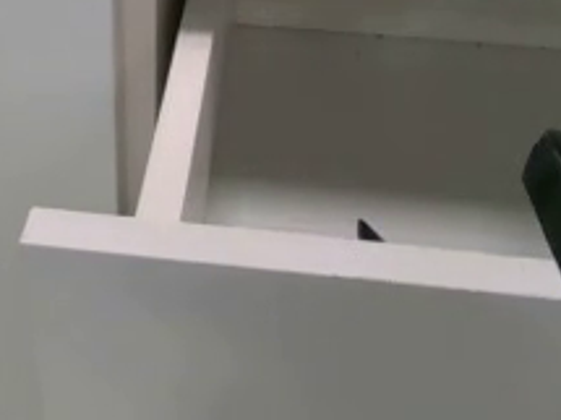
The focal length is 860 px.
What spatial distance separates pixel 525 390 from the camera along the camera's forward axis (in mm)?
299

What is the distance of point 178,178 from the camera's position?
1.155 feet

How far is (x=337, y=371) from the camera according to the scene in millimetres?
290

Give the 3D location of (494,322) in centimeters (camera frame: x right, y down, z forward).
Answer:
(6.4, 3.4, 27.0)

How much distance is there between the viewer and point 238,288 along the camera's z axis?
26.2cm

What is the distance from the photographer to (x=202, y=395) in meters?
0.302

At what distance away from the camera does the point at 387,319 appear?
26.9cm

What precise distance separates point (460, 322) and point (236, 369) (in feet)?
0.243

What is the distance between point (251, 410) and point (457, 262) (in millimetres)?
94

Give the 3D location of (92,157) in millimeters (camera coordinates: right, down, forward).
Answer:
(-105, -29, 470)

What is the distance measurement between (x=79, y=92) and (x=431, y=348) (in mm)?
249

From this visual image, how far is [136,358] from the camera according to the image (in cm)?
28.8

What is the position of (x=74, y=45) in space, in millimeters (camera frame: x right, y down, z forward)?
(-106, -84, 428)

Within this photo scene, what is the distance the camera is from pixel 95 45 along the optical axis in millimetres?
428

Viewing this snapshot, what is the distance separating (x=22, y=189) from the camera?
1.591 feet
